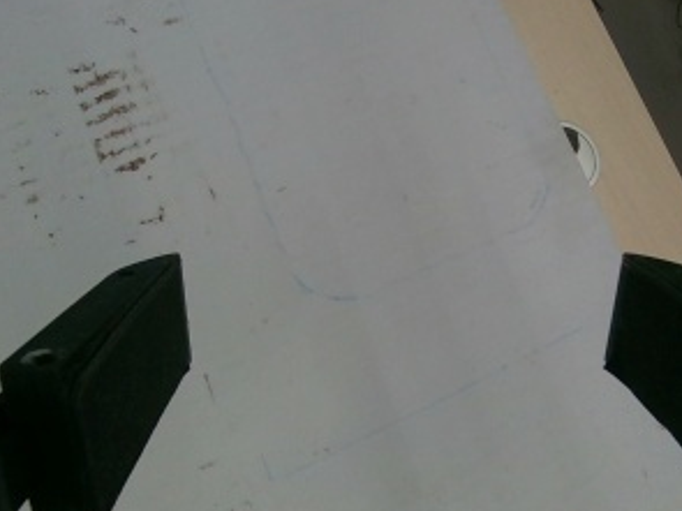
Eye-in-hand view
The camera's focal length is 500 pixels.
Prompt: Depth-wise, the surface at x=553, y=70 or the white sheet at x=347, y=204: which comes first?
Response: The white sheet at x=347, y=204.

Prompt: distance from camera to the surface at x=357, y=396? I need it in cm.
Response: 27.9 cm.

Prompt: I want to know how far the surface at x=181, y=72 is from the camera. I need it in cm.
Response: 29.8 cm.

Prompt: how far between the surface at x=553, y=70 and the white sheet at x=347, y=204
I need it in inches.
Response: 7.6 in.

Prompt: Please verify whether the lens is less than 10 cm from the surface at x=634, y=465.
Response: No.

